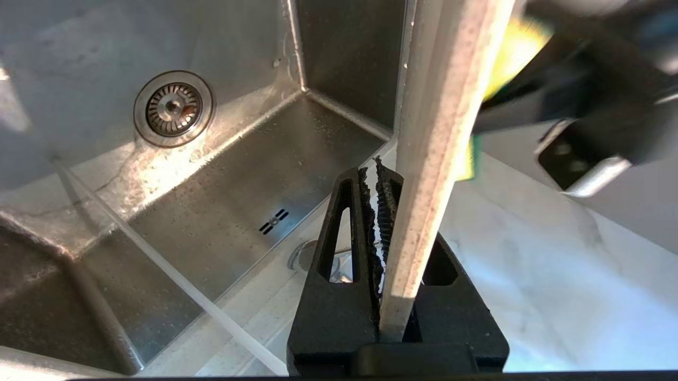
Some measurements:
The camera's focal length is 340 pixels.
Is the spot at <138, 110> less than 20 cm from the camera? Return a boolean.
False
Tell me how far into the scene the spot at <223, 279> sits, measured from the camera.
48.1 cm.
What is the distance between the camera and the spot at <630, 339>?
58.5 cm.
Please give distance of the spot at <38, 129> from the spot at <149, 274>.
21.9 cm.
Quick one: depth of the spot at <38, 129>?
38.0 cm.
